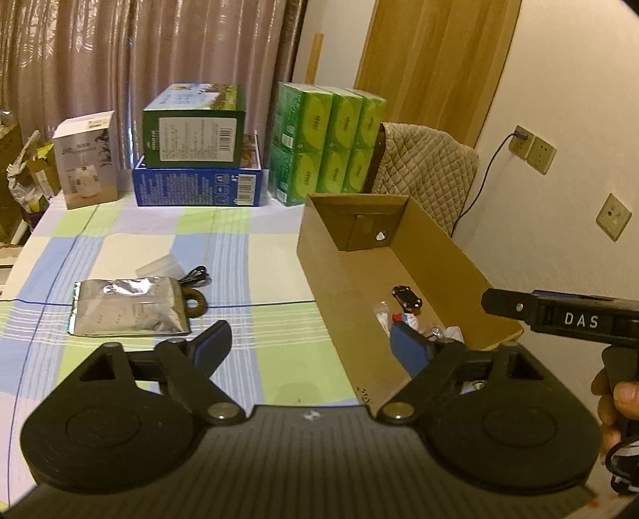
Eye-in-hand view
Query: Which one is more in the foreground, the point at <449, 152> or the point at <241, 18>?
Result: point at <449, 152>
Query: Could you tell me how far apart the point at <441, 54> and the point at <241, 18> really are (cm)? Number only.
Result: 98.9
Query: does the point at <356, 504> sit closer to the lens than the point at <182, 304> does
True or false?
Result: True.
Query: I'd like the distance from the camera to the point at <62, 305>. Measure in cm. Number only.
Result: 35.2
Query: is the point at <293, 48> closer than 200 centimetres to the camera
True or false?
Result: True.
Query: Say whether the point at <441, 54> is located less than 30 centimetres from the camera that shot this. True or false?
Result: False.
